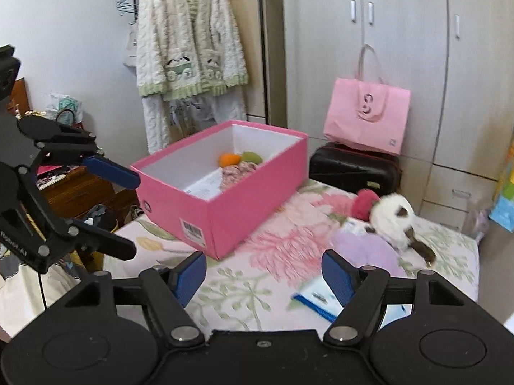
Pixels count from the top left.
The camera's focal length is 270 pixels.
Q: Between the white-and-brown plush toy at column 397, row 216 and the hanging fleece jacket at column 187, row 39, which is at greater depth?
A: Looks like the hanging fleece jacket.
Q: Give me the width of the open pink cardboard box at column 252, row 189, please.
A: 327 mm or so.
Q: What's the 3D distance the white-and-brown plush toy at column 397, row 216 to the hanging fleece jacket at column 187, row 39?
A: About 1107 mm.
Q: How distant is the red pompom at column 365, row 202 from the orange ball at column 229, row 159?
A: 319 mm or so.
